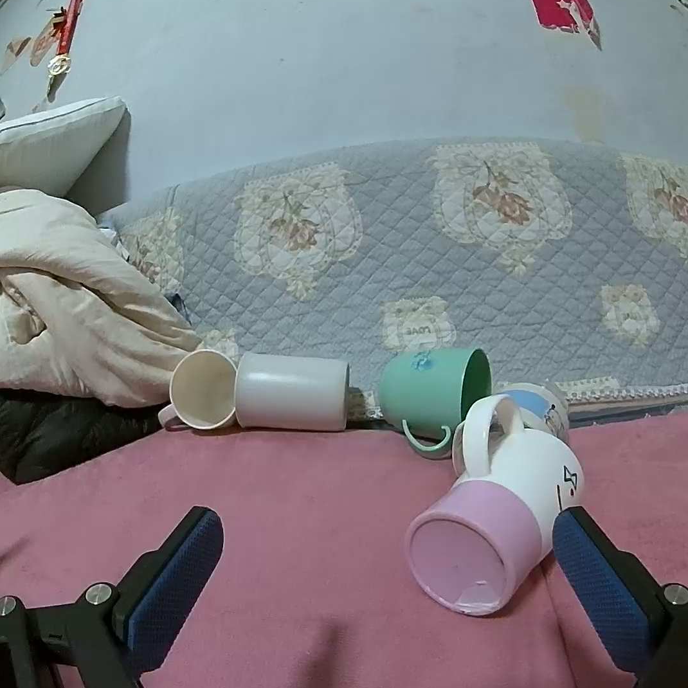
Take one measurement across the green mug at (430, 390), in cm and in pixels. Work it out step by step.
Actual size ~ 9.2 cm
Edge pixels: (403, 431), (460, 348)
Size in pixels = sqrt((460 - 403)**2 + (431 - 348)**2) = 101 px
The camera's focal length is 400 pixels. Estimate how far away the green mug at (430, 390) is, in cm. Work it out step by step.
Depth = focal length * actual size / size in pixels = 400 * 9.2 / 101 = 36.4 cm
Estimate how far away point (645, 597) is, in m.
0.061
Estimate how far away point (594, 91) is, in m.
0.465
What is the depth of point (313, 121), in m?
0.539
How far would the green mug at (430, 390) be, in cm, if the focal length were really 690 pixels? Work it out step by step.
Depth = focal length * actual size / size in pixels = 690 * 9.2 / 101 = 62.9 cm
